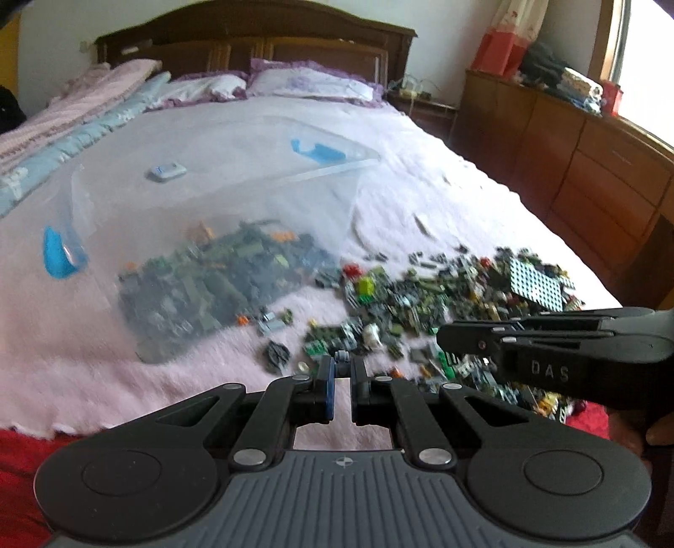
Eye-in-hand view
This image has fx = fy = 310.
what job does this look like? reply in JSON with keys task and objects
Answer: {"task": "picking up or sorting loose toy bricks", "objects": ["toy bricks", "clear plastic bin"]}
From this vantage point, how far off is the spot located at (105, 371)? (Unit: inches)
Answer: approximately 8.5in
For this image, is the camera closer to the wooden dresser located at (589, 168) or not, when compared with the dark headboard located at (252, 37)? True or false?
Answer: true
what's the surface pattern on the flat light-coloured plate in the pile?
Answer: rows of round studs
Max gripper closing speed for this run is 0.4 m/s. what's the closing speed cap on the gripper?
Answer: 0.4 m/s
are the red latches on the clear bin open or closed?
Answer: the latches are blue, not red
